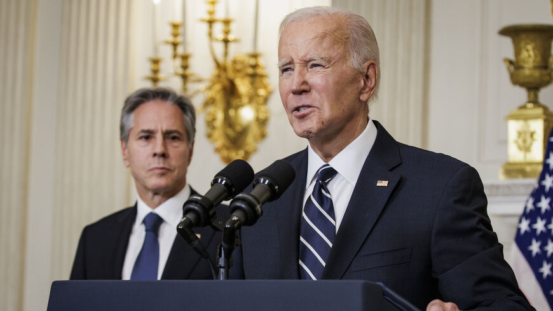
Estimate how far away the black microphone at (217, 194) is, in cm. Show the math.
Edges: (178, 231), (247, 161)
Physical span across the line of sight ≈ 15.0 cm
Apparent span = √((247 - 178)² + (231 - 161)²) = 98 px
Focal length ≈ 2530 px
Depth = focal length · physical span / apparent span = 2530 · 15.0 / 98 = 387.2 cm
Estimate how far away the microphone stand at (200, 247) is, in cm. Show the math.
Edges: (181, 218), (213, 279)
Physical span across the line of sight ≈ 10.5 cm
Apparent span = √((213 - 181)² + (279 - 218)²) = 69 px
Depth = focal length · physical span / apparent span = 2530 · 10.5 / 69 = 385.0 cm
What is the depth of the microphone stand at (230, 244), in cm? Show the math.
Edges: (235, 215), (221, 280)
Physical span across the line of sight ≈ 10.1 cm
Apparent span = √((235 - 221)² + (280 - 215)²) = 66 px
Depth = focal length · physical span / apparent span = 2530 · 10.1 / 66 = 387.2 cm
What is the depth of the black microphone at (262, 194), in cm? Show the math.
Edges: (288, 161), (226, 226)
Physical span across the line of sight ≈ 13.7 cm
Apparent span = √((288 - 226)² + (226 - 161)²) = 90 px
Depth = focal length · physical span / apparent span = 2530 · 13.7 / 90 = 385.1 cm
